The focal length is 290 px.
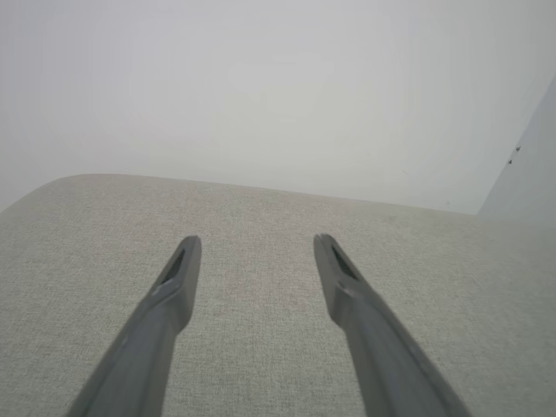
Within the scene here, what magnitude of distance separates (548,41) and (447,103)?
241mm

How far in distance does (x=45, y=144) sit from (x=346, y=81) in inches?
27.41

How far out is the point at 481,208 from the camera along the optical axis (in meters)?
0.858

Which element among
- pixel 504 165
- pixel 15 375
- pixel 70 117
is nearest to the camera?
pixel 15 375

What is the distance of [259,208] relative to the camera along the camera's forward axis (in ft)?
1.462

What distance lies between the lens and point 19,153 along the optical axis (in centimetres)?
60.9

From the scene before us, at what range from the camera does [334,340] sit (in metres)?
0.263

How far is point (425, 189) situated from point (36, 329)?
0.851 m

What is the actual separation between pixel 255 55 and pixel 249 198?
317 mm

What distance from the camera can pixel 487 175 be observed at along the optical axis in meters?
0.803

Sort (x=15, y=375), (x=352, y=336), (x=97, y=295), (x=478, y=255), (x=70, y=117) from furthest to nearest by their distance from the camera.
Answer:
1. (x=70, y=117)
2. (x=478, y=255)
3. (x=97, y=295)
4. (x=15, y=375)
5. (x=352, y=336)

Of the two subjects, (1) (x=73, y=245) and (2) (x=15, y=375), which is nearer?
(2) (x=15, y=375)

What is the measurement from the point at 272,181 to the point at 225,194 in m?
0.264

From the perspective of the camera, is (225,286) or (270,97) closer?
(225,286)

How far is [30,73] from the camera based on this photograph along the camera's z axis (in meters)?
0.529

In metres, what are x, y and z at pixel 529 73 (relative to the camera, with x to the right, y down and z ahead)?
(0.580, -0.313, 0.662)

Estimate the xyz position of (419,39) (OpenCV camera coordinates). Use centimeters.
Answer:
(29.6, -35.4, 59.8)

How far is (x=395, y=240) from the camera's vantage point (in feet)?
1.386

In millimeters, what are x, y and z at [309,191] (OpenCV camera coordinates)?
(82, -45, 755)

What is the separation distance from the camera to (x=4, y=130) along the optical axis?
576 millimetres

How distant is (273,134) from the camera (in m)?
0.670

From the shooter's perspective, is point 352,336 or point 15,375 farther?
point 15,375

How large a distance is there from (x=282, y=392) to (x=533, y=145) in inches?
35.15
